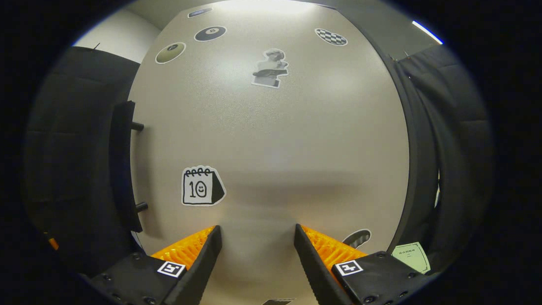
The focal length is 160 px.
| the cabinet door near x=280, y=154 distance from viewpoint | 0.15m |
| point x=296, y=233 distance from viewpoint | 0.14m |
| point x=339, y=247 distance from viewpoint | 0.09m |
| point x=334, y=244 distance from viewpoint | 0.10m |
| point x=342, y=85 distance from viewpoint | 0.16m |
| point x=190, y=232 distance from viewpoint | 0.13m |
